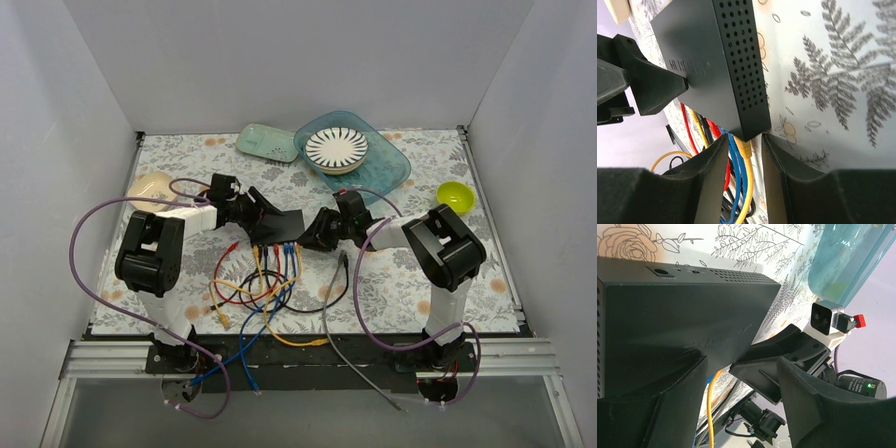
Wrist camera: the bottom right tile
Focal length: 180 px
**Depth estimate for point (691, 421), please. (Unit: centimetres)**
10.6 cm.

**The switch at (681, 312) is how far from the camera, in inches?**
3.8 in.

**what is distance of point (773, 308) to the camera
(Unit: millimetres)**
291 mm.

